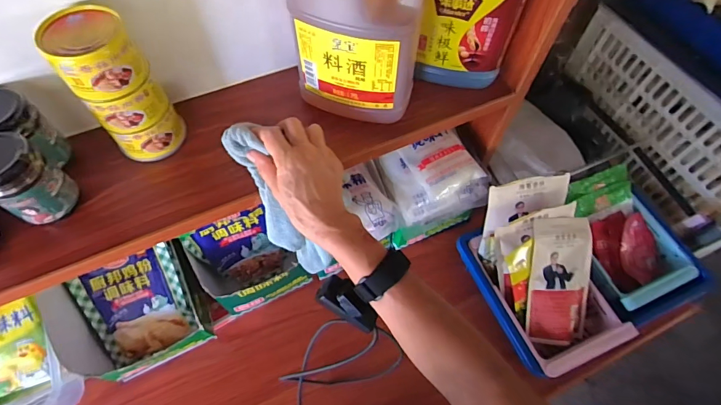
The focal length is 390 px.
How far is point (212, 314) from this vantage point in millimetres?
635

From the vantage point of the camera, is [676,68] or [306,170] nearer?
[306,170]

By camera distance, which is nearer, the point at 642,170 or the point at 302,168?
the point at 302,168

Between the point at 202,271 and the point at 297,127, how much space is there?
30.8 cm

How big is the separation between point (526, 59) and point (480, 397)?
1.267ft

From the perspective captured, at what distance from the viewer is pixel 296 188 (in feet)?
1.295

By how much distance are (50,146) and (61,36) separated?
0.408ft

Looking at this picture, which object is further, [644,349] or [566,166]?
[644,349]

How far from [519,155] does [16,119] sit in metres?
0.728

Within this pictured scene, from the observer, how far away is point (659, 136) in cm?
69.1

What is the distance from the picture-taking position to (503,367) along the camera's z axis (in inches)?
14.60

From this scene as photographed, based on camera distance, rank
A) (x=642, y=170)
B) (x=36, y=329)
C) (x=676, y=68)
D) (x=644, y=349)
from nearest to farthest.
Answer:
(x=36, y=329)
(x=676, y=68)
(x=642, y=170)
(x=644, y=349)

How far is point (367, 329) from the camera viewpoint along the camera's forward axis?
1.368 feet

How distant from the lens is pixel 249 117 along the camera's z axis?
0.491m

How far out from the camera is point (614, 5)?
73.0cm

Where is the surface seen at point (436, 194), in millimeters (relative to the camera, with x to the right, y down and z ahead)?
(115, -12, 583)

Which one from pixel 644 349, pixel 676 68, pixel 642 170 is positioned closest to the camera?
pixel 676 68

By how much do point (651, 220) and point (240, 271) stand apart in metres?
0.723

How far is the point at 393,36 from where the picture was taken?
1.236 feet

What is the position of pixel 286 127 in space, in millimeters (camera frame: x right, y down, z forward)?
(-80, -82, 424)

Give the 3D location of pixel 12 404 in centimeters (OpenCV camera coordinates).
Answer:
(-51.0, 29.7, 57.8)

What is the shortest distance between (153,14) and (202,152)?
14.8cm

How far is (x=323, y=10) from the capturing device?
0.382 meters
